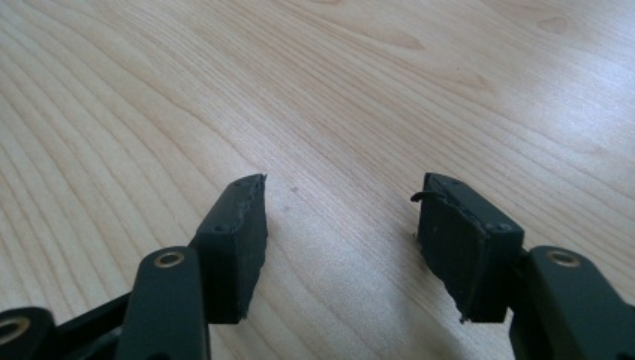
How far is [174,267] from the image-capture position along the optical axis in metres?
0.06

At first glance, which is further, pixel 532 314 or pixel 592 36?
pixel 592 36

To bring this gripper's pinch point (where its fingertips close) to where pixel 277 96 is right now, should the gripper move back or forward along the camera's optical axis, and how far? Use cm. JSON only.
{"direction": "forward", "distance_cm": 2.6}

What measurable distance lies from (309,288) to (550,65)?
0.474 feet

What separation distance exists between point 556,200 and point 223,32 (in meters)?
0.16

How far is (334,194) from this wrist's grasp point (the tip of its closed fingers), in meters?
0.005

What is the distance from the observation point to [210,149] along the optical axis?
0.13 metres

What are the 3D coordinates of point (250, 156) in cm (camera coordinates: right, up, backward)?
(-2.5, 0.9, -12.4)

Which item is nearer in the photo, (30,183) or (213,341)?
(213,341)

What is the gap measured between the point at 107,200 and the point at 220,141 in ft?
0.15

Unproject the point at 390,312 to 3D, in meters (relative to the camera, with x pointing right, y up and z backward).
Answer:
(0.022, -0.040, -0.098)

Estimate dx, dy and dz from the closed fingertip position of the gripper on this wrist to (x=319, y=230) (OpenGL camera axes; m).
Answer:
(-0.008, -0.011, 0.002)

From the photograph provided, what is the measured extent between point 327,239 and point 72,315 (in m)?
0.08

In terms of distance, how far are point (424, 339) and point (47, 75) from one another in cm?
18.6

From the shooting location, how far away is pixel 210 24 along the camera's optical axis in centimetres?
16.1

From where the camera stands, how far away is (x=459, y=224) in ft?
0.24

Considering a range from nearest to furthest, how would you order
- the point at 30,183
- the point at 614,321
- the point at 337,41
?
the point at 614,321
the point at 30,183
the point at 337,41

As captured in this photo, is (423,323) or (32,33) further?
(32,33)

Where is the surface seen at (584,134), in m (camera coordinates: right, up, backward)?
(0.106, 0.018, -0.128)

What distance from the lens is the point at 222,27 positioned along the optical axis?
160mm

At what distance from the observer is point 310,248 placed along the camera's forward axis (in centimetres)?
10.7

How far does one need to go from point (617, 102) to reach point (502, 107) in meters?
0.05

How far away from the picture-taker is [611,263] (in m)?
0.10

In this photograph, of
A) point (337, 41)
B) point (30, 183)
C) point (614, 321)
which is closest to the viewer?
point (614, 321)

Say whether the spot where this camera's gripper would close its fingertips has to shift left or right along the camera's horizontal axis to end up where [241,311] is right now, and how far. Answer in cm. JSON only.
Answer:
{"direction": "left", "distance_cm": 2.5}

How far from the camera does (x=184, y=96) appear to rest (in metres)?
0.14

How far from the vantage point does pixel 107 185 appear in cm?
11.9
